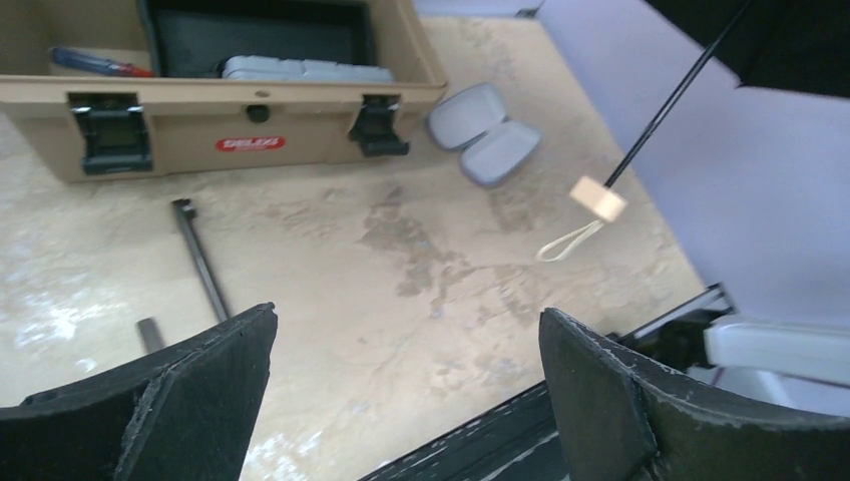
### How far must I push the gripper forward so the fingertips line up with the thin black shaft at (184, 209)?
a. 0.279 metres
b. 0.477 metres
a

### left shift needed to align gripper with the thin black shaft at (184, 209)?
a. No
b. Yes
b

